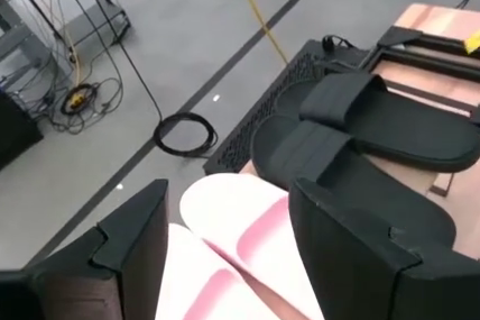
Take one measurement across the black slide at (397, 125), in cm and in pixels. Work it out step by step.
Physical span ~ 22.6 cm
Edges: (300, 82), (476, 160)
Span in pixels = sqrt((476 - 300)**2 + (160 - 82)**2) = 193 px
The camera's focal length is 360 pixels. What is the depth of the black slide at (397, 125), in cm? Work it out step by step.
Depth = focal length * physical span / span in pixels = 360 * 22.6 / 193 = 42.2 cm
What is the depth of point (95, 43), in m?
2.942
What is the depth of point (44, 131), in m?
2.448
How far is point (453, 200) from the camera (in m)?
0.513
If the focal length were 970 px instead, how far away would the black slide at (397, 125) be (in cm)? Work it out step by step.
Depth = focal length * physical span / span in pixels = 970 * 22.6 / 193 = 113.6 cm
